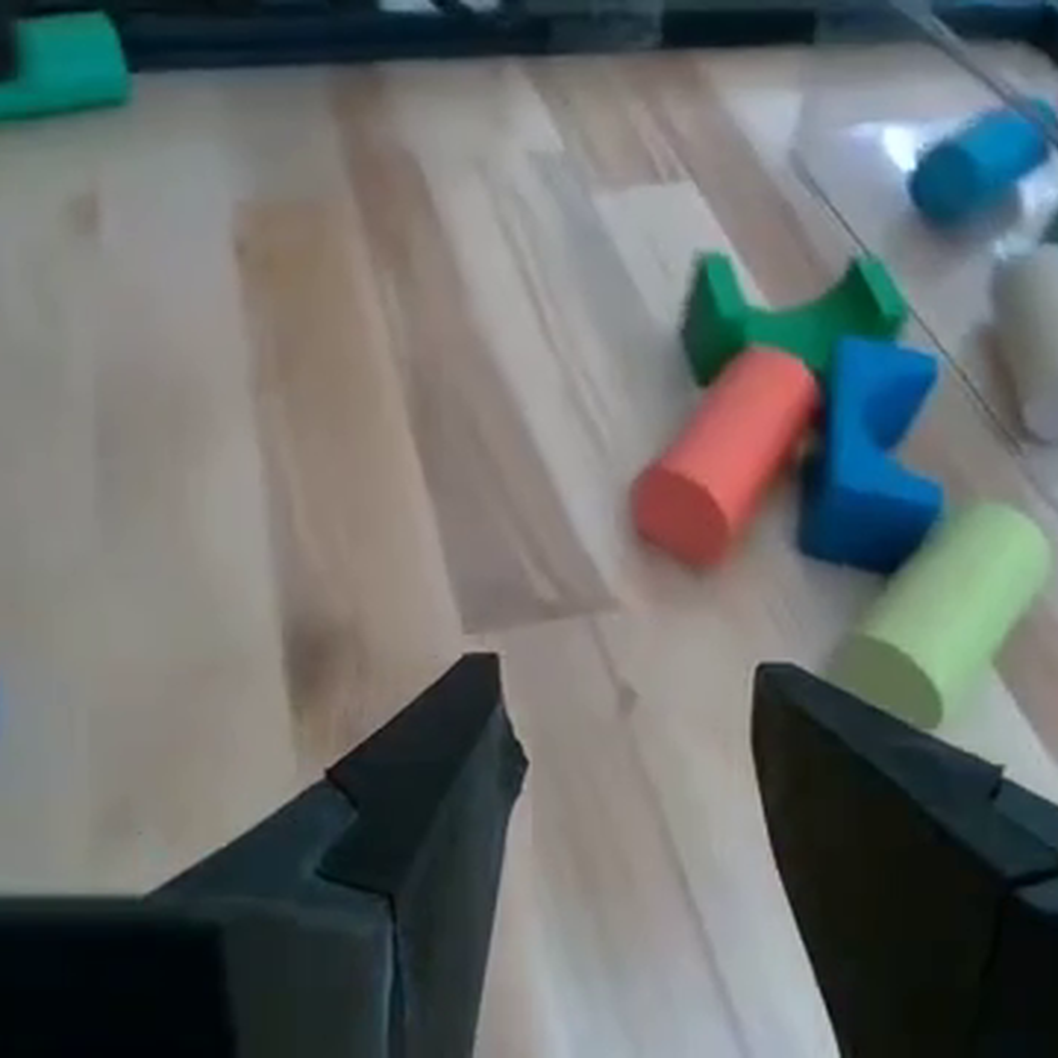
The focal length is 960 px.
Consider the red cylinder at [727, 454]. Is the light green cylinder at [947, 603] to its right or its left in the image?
Right
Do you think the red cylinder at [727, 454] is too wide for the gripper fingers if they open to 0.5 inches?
Yes
